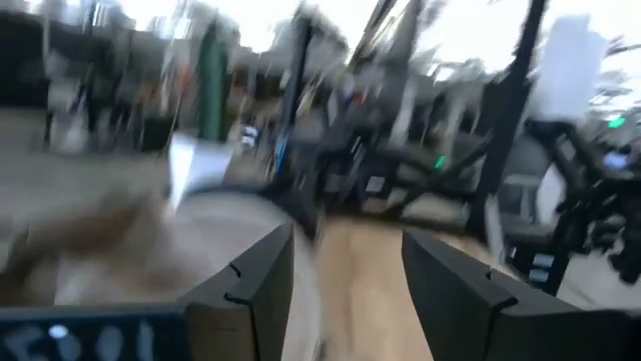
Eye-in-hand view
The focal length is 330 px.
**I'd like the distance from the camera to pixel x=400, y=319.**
About 42 centimeters

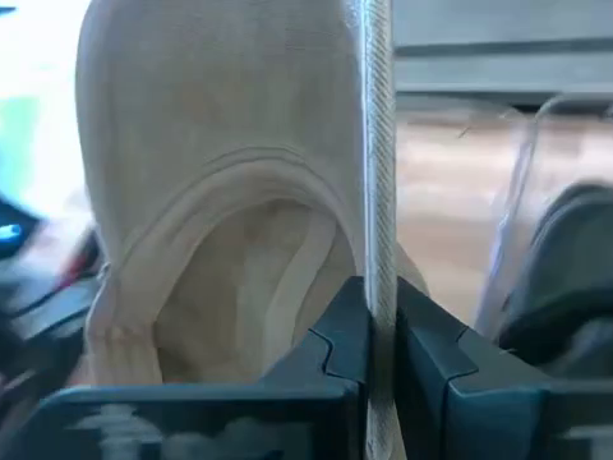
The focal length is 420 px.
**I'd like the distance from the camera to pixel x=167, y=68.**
About 16 centimeters

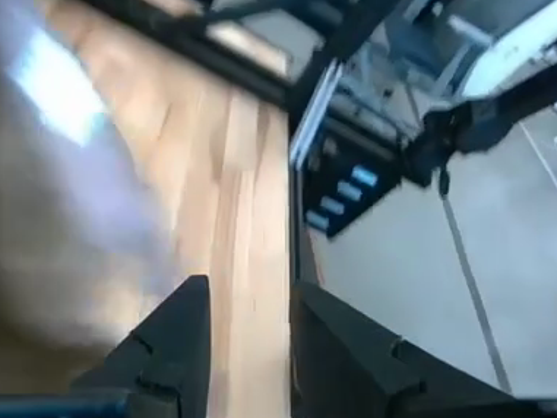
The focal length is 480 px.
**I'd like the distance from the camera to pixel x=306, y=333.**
About 9 centimeters

